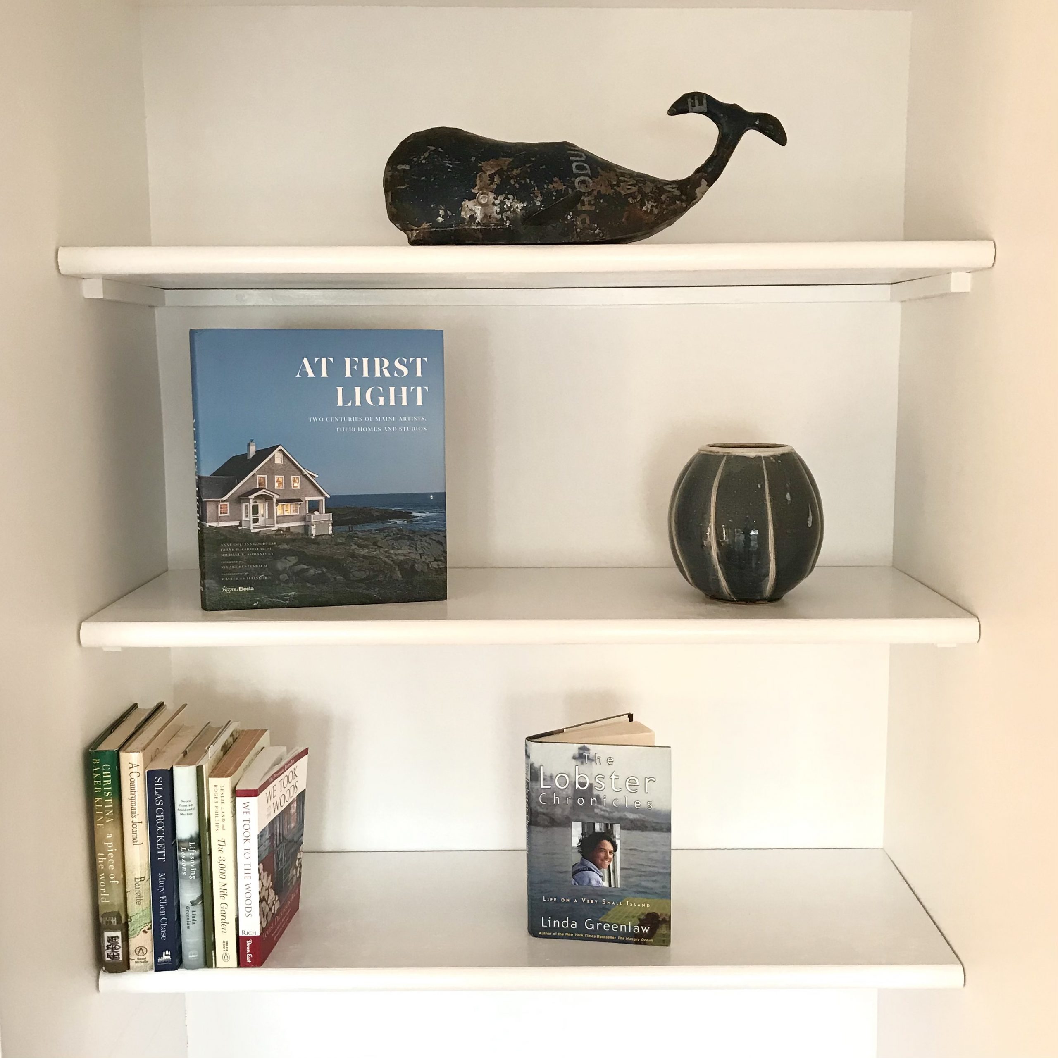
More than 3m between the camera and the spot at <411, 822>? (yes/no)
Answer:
no
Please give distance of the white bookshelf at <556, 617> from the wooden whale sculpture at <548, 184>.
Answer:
About 0.44m, straight-line.
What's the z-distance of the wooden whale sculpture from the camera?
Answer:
Depth: 1.61m.
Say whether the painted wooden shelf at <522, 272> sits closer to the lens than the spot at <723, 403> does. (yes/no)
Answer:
yes
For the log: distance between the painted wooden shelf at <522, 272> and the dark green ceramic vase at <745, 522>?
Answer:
Around 0.34m.
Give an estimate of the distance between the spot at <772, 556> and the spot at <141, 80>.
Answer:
~0.92m
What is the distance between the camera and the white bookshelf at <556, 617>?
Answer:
Looks like 1.65m.
